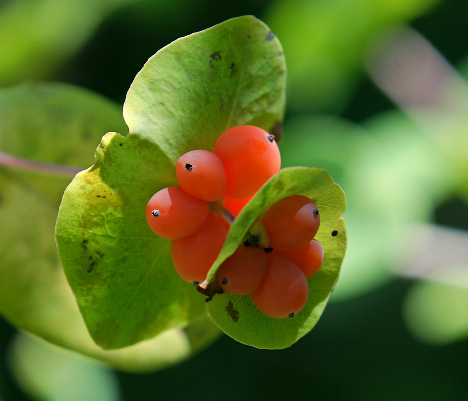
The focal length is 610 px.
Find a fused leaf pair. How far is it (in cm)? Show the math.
Position in the image: (147, 166)
Edges: (137, 341), (245, 16)
Apparent size = √((245 − 137)² + (341 − 16)²) = 342 px
Actual size ≈ 4.2 cm
Depth = focal length × actual size / apparent size = 610 × 4.2 / 342 = 7.5 cm
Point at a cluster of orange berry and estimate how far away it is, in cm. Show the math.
Position in the image: (265, 240)
Edges: (185, 153), (303, 306)
Apparent size = √((303 − 185)² + (306 − 153)²) = 193 px
Actual size ≈ 2.2 cm
Depth = focal length × actual size / apparent size = 610 × 2.2 / 193 = 7.0 cm
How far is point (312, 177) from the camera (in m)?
0.07
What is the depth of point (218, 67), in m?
0.08
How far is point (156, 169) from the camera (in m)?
0.07
